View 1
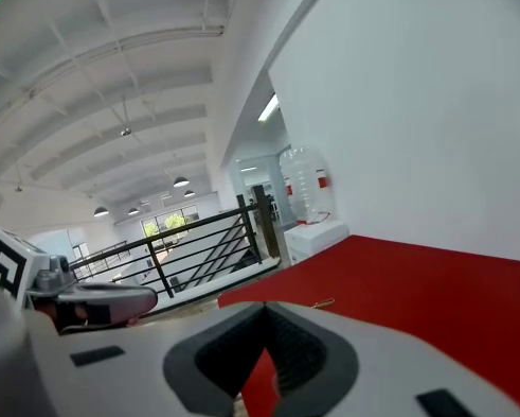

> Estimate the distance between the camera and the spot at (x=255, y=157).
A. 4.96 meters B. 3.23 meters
A
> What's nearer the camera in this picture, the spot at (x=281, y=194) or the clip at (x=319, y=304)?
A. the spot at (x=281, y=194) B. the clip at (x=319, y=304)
B
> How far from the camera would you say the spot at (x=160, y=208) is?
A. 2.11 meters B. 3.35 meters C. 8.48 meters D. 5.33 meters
D
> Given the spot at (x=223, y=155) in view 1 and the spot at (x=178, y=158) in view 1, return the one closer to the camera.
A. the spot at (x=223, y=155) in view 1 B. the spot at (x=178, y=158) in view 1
A
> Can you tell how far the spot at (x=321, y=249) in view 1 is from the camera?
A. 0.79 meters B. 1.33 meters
A
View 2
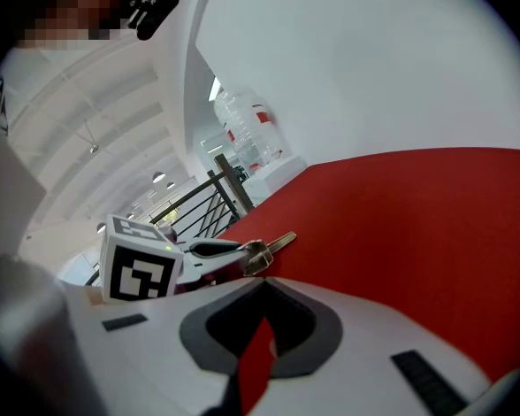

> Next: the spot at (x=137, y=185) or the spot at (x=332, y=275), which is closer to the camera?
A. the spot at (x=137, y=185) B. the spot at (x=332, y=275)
B
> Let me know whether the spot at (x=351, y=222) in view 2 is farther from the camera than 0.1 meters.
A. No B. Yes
B
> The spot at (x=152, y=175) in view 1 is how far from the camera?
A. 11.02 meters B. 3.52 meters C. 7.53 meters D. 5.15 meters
D
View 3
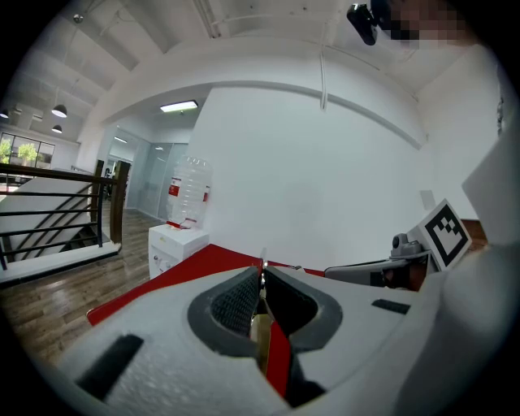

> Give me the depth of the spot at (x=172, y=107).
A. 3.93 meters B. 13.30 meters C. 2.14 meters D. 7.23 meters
C
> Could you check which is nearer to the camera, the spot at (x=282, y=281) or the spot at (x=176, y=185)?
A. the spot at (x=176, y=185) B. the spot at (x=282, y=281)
B
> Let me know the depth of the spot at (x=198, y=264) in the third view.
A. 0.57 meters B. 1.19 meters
A
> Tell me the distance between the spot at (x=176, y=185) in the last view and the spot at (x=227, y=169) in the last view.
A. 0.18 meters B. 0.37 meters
B
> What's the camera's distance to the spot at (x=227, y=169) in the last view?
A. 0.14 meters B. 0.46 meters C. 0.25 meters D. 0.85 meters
D
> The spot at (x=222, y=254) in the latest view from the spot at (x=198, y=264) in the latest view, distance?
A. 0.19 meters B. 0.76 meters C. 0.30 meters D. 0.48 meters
A
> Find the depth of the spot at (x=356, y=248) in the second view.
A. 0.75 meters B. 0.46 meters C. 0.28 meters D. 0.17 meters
D
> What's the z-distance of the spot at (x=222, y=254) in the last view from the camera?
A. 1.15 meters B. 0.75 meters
B
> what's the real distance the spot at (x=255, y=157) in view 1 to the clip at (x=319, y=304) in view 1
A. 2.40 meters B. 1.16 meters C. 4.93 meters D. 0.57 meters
C
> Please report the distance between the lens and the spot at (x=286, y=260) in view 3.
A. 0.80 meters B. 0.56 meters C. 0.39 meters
A
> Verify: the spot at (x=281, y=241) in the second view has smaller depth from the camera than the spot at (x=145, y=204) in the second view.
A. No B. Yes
B
